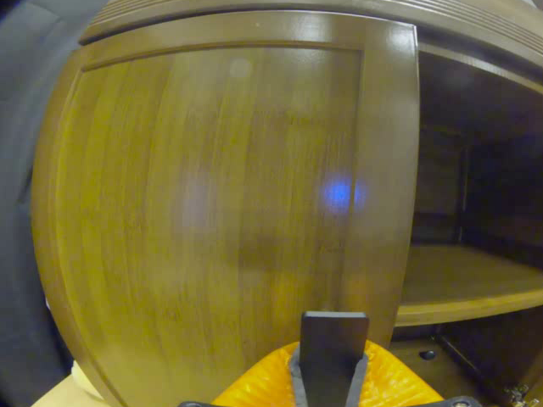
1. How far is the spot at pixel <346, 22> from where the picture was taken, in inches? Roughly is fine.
5
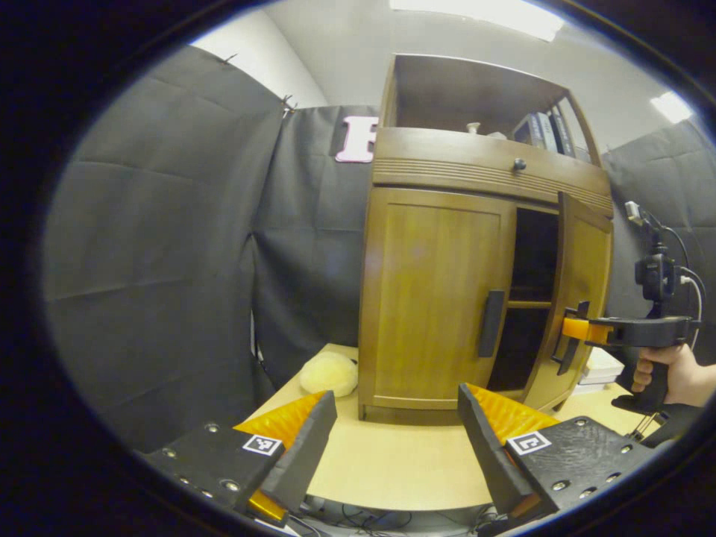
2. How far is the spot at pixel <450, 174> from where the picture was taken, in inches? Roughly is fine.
17
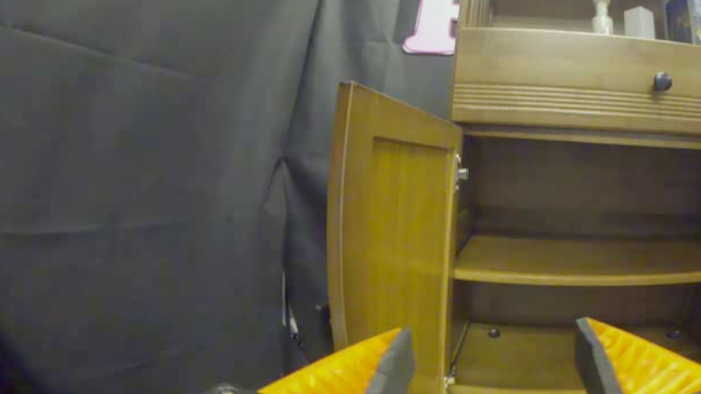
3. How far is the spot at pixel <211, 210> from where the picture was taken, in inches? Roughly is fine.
33
